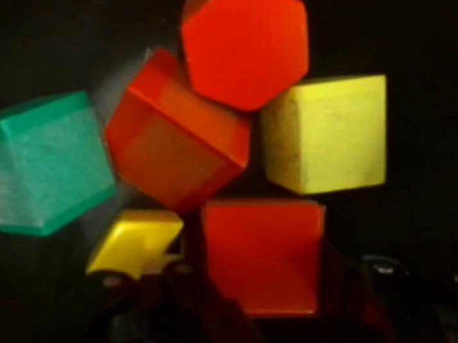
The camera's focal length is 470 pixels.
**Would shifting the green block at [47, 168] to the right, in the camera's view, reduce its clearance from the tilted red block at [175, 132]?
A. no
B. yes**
B

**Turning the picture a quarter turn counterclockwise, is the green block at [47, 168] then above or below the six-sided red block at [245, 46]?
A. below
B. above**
A

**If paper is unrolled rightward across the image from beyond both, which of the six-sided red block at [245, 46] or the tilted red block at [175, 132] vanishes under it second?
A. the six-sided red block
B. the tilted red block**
A

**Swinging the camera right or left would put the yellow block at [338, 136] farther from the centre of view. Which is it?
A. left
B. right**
A

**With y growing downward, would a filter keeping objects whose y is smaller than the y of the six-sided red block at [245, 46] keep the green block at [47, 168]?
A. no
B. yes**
A

